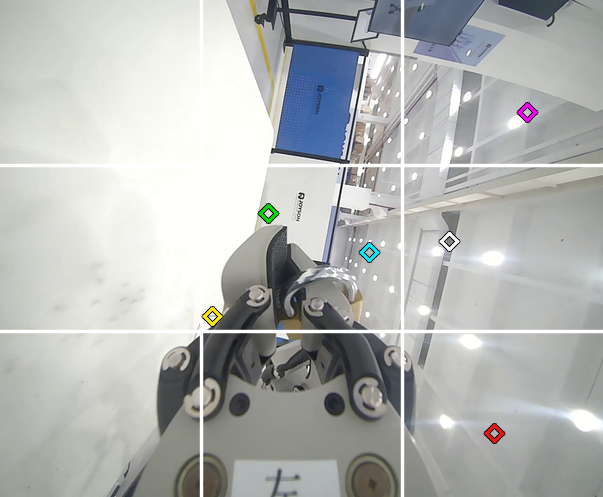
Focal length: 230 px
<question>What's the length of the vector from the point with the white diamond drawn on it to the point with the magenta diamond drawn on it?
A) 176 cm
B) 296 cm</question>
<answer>B</answer>
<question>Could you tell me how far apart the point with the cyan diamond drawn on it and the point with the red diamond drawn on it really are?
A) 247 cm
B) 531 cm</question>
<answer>B</answer>
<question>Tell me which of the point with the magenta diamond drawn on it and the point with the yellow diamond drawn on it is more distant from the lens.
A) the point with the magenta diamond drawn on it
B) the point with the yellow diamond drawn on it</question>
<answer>A</answer>
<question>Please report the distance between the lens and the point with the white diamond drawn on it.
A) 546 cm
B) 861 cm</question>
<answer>A</answer>
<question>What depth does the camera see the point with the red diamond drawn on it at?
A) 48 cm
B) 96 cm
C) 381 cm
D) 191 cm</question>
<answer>C</answer>
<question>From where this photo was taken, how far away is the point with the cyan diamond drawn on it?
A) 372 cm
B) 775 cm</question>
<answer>B</answer>
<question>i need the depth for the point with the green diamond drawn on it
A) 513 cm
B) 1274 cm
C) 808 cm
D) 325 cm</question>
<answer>D</answer>
